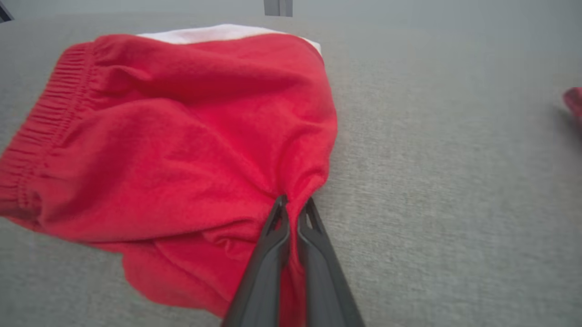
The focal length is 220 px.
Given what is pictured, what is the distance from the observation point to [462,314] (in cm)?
9.2

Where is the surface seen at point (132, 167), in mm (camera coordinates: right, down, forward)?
(-83, -8, 116)

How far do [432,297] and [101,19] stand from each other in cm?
50.7

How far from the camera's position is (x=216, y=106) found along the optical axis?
0.439 ft

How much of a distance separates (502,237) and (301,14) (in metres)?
0.627

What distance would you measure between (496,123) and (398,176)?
9.8 cm

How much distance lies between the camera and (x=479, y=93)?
0.177m

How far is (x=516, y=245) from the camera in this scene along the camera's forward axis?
0.349 ft

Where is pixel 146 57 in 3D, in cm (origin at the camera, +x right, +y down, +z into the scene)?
(-8.2, -7.1, 12.4)

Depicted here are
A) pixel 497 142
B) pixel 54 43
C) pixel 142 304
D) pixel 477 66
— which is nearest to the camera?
pixel 142 304

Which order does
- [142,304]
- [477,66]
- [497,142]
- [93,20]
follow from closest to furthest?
[142,304] < [497,142] < [477,66] < [93,20]

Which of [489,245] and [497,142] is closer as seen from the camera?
[489,245]

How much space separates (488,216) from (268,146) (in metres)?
0.122

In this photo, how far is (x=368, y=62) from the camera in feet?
0.667

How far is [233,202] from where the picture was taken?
11.2cm

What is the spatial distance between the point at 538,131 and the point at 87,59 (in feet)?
0.997

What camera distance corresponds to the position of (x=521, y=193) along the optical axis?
4.80 inches

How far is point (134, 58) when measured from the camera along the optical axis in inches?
4.95

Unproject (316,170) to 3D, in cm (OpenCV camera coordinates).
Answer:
(1.2, -0.6, 10.5)

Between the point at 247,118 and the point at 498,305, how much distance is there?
151 mm

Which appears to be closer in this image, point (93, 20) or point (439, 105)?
point (439, 105)

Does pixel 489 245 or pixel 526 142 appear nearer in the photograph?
pixel 489 245

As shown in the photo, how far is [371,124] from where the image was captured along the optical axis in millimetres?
151
